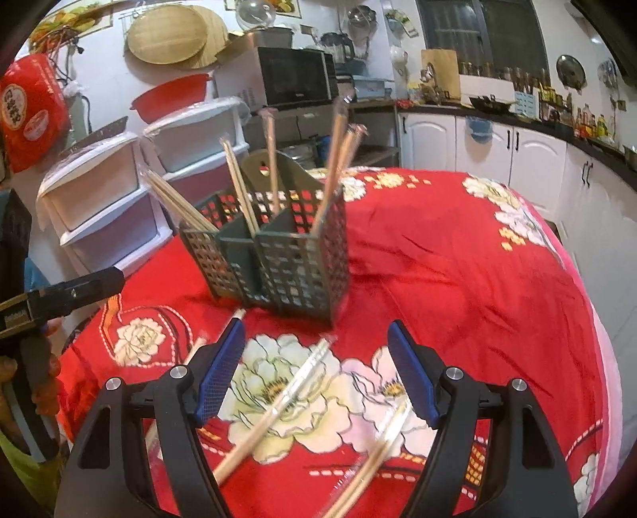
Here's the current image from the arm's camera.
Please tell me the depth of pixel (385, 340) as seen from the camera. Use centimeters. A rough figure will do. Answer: 22 cm from the camera.
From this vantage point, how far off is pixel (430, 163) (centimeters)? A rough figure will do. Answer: Depth: 154 cm.
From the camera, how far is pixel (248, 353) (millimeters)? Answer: Its depth is about 225 mm.
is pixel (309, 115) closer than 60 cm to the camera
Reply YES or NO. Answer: NO.
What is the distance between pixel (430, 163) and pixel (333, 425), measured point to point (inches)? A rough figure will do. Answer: Best guess: 71 in.
